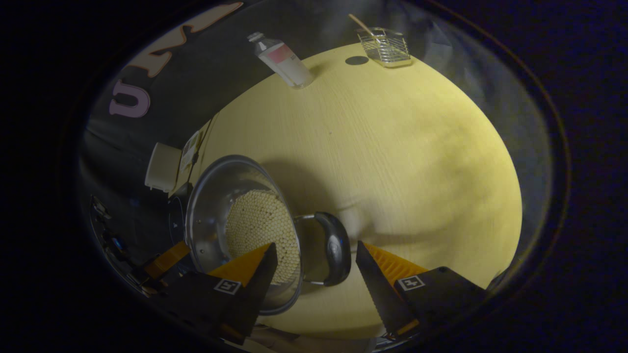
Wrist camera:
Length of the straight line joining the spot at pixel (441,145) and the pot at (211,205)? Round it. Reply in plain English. About 16 inches apart.
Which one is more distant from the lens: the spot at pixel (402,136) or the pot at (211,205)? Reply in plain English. I think the pot at (211,205).
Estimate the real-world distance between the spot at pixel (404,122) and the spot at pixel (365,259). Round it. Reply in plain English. They're about 8 inches apart.
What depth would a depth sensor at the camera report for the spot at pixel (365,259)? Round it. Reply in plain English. I'd estimate 4 inches.
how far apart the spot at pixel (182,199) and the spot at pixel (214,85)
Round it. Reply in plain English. Close to 16 inches.
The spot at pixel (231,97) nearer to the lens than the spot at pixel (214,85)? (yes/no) No
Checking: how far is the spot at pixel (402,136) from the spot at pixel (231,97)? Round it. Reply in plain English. 21 inches or so.
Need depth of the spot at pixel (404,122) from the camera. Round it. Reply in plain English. Looks like 7 inches.
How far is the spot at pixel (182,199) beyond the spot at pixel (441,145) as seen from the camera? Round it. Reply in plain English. It's 7 inches farther away.
